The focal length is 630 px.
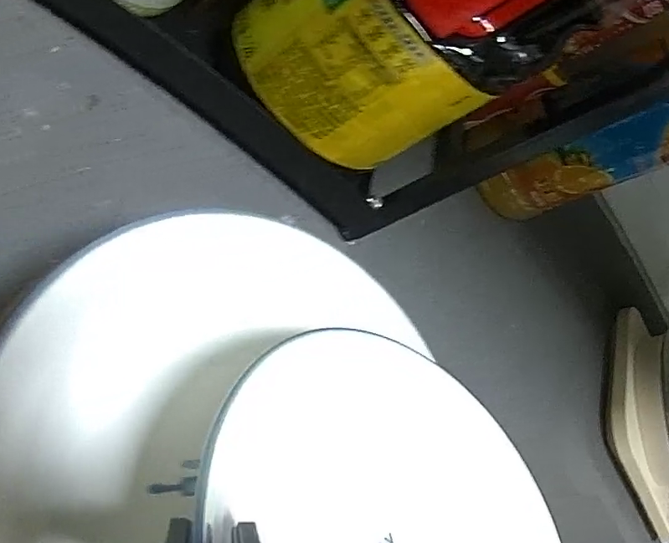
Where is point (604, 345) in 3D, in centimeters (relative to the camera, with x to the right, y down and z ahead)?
(25.9, 5.9, 55.6)

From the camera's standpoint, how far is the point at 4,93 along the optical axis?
0.206 meters

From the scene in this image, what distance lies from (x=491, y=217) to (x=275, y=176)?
20.7cm

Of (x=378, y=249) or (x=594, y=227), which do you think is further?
(x=594, y=227)

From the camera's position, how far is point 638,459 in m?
0.494

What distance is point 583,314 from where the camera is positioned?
0.532m

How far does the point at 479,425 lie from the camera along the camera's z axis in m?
0.228

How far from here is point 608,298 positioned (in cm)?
59.7

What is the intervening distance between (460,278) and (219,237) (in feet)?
0.703

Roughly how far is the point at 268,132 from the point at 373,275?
96 mm

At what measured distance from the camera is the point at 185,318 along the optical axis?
19.5 centimetres

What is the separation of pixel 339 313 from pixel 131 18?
147mm

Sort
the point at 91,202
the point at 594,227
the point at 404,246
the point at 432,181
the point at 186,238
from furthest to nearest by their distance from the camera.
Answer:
the point at 594,227 > the point at 404,246 > the point at 432,181 > the point at 91,202 > the point at 186,238

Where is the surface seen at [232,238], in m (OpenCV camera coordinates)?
(-0.035, -0.012, 0.212)

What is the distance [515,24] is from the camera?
0.228 m

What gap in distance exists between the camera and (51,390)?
153mm

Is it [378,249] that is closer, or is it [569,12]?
[569,12]

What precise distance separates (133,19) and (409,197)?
0.143 metres

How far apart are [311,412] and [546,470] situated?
0.287m

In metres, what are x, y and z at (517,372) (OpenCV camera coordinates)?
(0.126, 0.064, 0.411)

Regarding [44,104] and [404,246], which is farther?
[404,246]

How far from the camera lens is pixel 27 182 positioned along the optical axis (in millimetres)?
202

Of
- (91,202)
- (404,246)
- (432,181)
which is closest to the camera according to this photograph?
(91,202)
